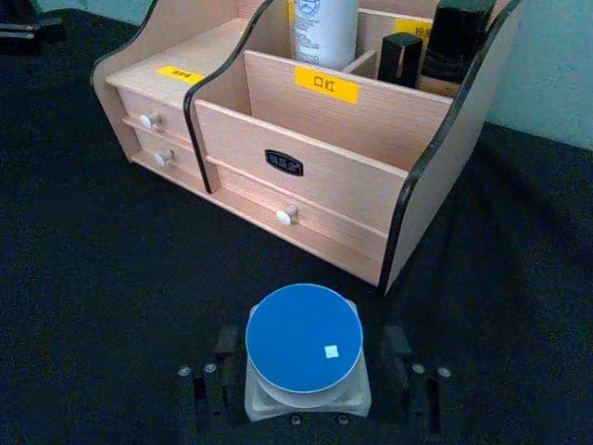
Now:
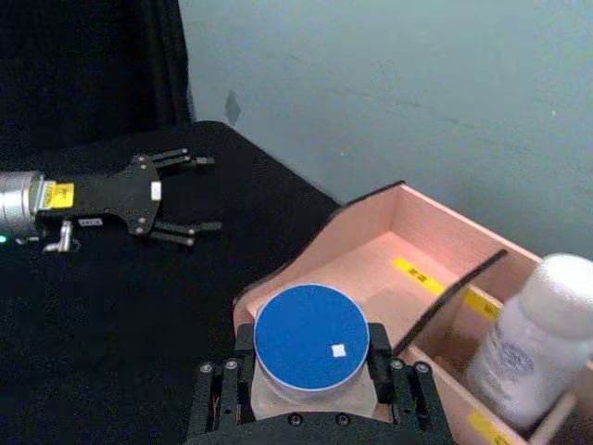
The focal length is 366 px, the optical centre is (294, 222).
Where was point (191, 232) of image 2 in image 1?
[29, 28]
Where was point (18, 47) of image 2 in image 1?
out of view
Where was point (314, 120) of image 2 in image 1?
out of view
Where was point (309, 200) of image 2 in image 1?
hidden
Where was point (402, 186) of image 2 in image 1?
out of view
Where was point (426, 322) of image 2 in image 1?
[252, 25]
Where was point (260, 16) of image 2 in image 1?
out of view
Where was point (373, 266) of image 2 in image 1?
[223, 37]
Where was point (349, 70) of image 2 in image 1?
out of view
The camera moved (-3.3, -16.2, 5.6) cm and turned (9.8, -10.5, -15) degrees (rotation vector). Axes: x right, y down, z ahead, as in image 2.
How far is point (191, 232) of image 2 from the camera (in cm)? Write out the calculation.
Match in image 1: (29, 28)
Lens distortion: small
Corrected for the turn = (29, 28) rotated by (-9.8, 10.5, 15) degrees = (175, 72)
Disparity in y = 72 - 232 = -160 px
Pixels from centre = 72 - 222 = -150 px
Depth = (focal length * move down - pixels from centre * move ahead) / disparity = (366 * (-16.2) - (-150) * 5.6) / (-160) = (-5929.2 - (-840)) / (-160) = -5089.2 / (-160) = 31.8 cm
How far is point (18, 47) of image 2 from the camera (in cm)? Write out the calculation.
Match in image 1: out of view, so can't triangulate
Depth: about 71.1 cm
